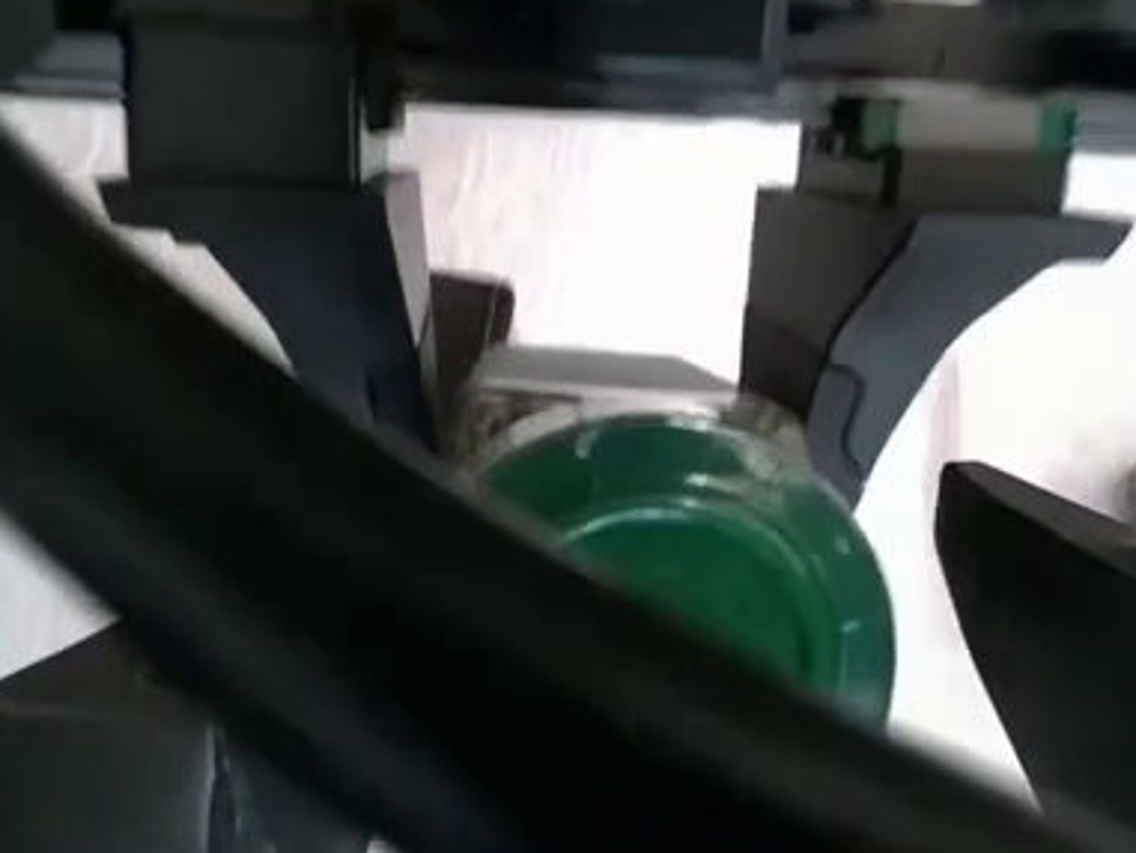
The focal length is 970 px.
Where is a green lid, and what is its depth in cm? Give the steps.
Location: (669, 496)
Edges: (550, 434), (893, 628)
Span in pixels = √((893 - 550)² + (628 - 434)²) = 394 px
Physical span ≈ 3.8 cm
Depth = focal length · physical span / span in pixels = 970 · 3.8 / 394 = 9.4 cm
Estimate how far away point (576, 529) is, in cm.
8.7
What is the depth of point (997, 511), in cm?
9.1
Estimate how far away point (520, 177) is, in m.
0.399
